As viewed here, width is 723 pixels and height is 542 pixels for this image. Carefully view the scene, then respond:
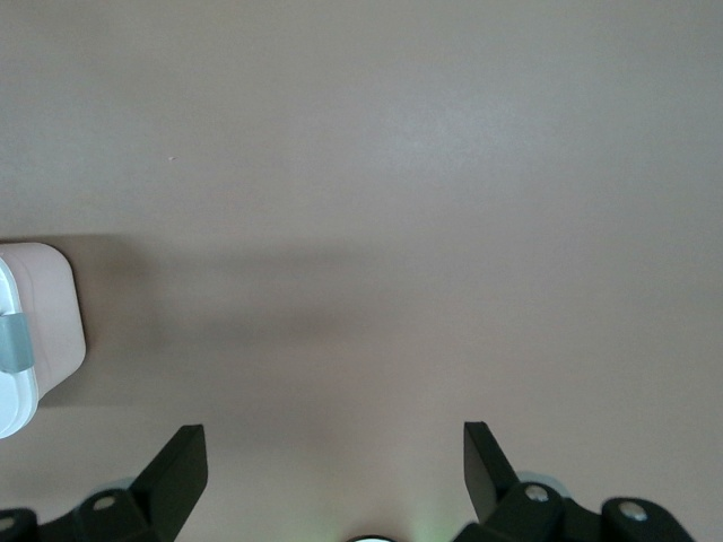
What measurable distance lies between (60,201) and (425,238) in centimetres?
50.3

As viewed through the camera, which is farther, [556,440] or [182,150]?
[556,440]

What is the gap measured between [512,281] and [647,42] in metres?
0.334

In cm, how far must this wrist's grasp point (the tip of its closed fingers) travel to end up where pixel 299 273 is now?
45.2

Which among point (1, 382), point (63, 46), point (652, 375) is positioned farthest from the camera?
point (652, 375)

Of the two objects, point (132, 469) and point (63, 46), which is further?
point (132, 469)

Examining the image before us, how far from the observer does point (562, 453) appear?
2.123 ft

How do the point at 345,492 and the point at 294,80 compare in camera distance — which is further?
the point at 345,492

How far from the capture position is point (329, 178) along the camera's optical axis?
1.891ft

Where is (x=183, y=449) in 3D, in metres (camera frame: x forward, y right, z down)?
(0.131, -0.055, 0.054)

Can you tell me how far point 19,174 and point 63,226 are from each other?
0.087 m

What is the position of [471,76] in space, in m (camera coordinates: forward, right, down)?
(0.543, 0.134, -0.246)

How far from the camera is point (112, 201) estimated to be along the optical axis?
0.593 m

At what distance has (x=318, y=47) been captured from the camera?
0.543 meters

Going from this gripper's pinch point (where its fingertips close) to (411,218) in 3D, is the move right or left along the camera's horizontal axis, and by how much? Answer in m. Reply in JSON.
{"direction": "right", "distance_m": 0.074}

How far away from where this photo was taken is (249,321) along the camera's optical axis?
0.622 metres

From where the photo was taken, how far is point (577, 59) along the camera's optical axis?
535mm

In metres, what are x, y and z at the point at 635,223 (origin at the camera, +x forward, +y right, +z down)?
(0.573, 0.359, -0.066)

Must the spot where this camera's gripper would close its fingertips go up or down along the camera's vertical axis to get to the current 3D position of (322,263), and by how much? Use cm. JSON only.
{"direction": "up", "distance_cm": 7.2}

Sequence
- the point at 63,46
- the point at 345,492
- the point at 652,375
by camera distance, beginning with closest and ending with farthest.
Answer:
the point at 63,46 < the point at 652,375 < the point at 345,492

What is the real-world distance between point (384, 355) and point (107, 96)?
507 mm

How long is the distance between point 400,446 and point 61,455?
53.1cm

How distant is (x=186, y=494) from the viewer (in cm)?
13.9

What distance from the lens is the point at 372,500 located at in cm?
67.6

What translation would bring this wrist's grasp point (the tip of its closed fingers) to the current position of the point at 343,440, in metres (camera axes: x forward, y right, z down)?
(0.492, -0.020, 0.193)

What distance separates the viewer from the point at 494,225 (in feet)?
1.906

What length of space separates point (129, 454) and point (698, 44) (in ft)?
3.166
